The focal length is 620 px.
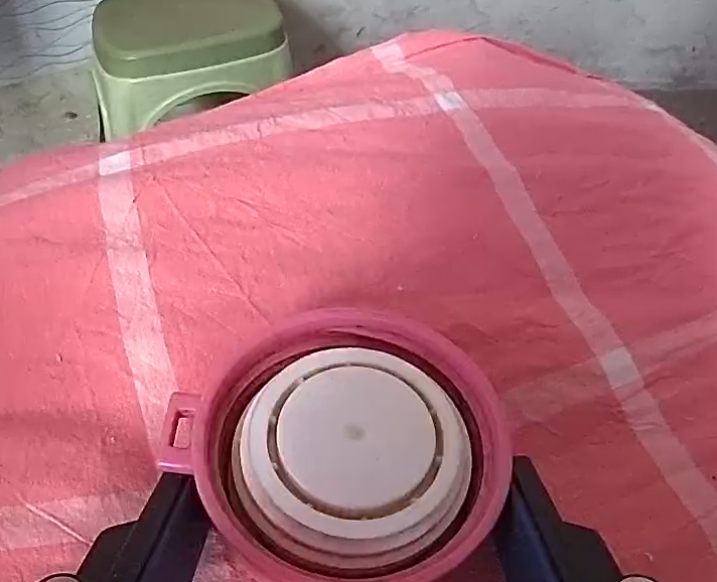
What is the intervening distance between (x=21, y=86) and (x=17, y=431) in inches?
36.14

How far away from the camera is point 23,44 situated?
77.4 centimetres

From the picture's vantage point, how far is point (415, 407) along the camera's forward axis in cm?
9.6

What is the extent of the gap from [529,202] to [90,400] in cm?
11.7

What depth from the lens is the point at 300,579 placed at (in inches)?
3.31

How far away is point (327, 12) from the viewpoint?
93.0cm

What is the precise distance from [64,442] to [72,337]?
0.080 ft

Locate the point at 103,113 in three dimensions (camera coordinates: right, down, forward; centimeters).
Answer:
(-31.9, -22.6, 70.9)

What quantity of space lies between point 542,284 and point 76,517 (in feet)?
0.37

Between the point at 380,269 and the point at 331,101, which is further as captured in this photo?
the point at 331,101

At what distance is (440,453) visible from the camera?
3.65 inches

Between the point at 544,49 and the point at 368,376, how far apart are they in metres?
1.19

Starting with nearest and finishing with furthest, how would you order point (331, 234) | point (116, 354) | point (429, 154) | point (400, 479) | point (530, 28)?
point (400, 479), point (116, 354), point (331, 234), point (429, 154), point (530, 28)

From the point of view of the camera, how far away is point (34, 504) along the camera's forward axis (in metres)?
0.10

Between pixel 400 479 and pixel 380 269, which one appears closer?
pixel 400 479

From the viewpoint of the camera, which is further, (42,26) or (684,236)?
(42,26)

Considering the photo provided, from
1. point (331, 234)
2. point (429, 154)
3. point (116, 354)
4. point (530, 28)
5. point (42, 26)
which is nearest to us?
point (116, 354)

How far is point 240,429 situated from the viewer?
94 mm

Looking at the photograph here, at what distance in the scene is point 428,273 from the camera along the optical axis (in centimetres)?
14.0

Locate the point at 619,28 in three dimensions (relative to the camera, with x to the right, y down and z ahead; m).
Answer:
(0.547, -0.551, 1.130)

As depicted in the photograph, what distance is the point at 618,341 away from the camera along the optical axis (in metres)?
0.13

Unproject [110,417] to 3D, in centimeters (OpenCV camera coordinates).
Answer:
(-4.8, 2.4, 11.1)

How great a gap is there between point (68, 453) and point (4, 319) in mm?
39
